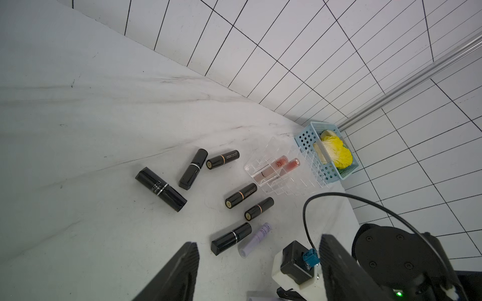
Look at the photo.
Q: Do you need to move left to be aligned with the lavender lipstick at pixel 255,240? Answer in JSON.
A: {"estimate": false}
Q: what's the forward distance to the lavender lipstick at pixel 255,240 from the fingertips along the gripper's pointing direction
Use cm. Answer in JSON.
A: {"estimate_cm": 14.7}
